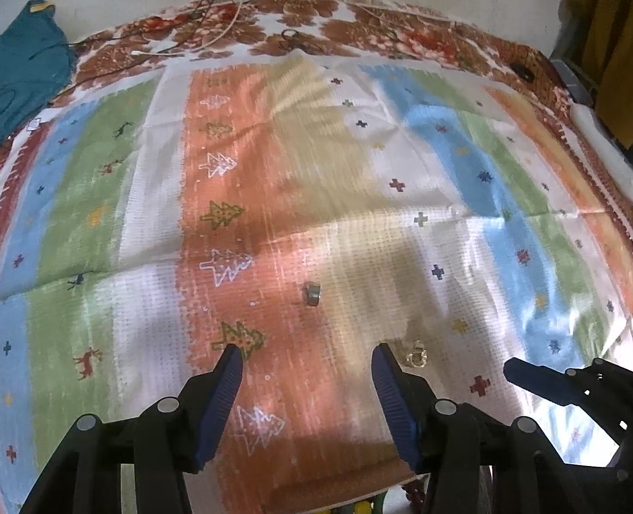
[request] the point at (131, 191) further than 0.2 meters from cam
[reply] Yep.
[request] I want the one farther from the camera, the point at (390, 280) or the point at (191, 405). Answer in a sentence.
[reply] The more distant is the point at (390, 280).
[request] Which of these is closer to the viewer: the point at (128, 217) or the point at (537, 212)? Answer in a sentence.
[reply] It looks like the point at (128, 217) is nearer.
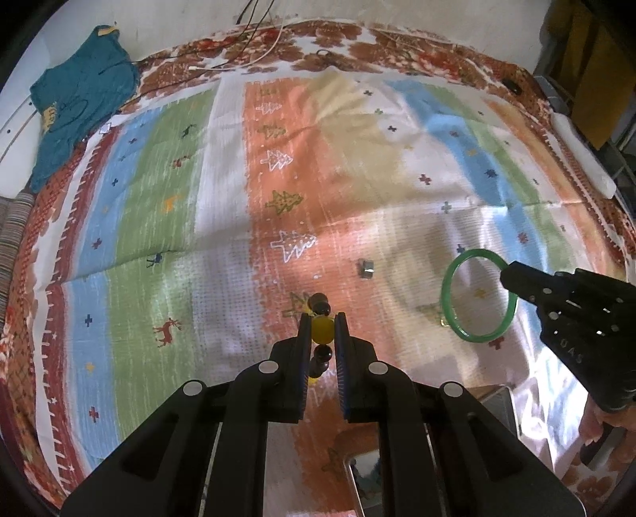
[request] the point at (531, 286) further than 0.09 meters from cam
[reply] Yep.
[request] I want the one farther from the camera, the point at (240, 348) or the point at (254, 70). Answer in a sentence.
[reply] The more distant is the point at (254, 70).
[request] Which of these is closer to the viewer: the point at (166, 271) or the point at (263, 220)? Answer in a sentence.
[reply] It looks like the point at (166, 271) is nearer.
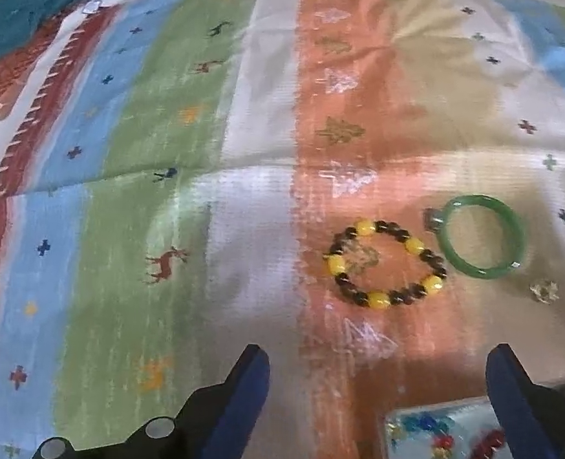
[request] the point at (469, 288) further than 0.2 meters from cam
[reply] Yep.
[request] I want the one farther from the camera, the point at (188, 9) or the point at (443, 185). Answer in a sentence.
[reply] The more distant is the point at (188, 9).
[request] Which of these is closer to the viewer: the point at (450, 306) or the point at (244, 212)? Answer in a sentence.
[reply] It looks like the point at (450, 306) is nearer.
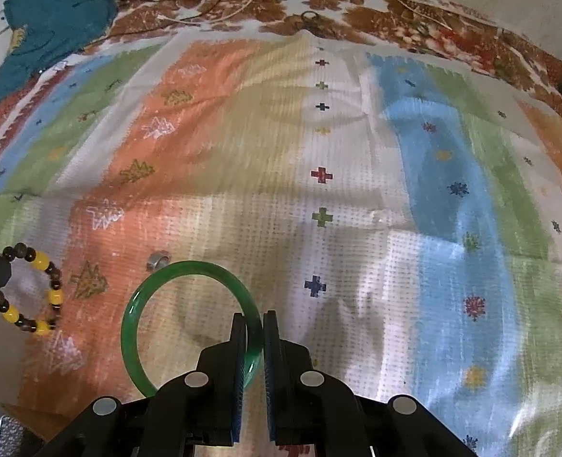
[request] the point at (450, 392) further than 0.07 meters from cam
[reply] Yep.
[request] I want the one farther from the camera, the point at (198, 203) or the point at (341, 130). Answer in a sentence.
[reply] The more distant is the point at (341, 130).
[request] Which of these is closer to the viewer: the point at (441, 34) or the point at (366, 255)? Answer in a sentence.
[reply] It looks like the point at (366, 255) is nearer.
